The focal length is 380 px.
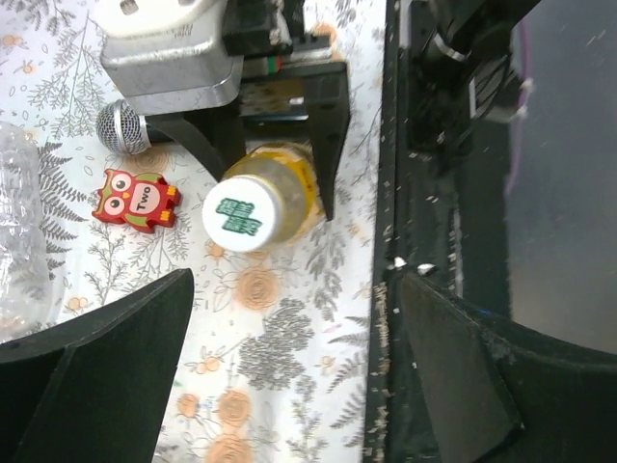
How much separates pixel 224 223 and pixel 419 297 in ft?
0.25

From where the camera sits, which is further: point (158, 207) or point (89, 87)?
point (89, 87)

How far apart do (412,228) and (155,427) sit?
323 millimetres

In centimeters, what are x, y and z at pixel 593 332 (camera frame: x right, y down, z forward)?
(29.2, 9.7, 37.3)

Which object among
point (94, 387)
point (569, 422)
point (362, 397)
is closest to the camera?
point (569, 422)

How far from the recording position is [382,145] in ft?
1.33

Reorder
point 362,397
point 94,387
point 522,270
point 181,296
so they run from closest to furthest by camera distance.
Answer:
1. point 94,387
2. point 181,296
3. point 362,397
4. point 522,270

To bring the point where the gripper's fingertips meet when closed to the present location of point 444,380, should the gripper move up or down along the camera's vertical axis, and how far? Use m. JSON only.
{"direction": "down", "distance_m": 0.023}

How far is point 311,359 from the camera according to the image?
343 millimetres

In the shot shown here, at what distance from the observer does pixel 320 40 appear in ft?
0.57

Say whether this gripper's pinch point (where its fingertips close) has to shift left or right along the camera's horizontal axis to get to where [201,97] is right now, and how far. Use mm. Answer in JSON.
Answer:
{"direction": "left", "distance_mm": 33}

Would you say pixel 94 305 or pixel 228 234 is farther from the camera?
pixel 94 305

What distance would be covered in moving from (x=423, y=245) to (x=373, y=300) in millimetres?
79

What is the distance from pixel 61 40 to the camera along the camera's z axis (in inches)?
15.80

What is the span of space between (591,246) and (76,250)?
20.45 inches

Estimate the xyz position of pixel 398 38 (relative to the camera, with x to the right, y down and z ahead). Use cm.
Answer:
(11.5, -23.2, 44.2)

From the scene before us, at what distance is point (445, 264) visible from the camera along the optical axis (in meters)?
0.38

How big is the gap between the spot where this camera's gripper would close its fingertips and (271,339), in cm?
21.1

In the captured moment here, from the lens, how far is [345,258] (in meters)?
0.37

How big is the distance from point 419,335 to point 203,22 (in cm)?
12.5

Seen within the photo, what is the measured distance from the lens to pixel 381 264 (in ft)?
1.23

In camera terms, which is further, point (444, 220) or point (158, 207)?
point (444, 220)

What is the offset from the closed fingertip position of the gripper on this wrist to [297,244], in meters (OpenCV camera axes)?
(-0.002, -0.009, 0.218)

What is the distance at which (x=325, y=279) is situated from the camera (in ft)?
1.19

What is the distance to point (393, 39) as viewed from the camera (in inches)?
17.35

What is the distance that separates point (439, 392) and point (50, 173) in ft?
1.30

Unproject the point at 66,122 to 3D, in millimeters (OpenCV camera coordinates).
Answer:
(-238, -113, 379)
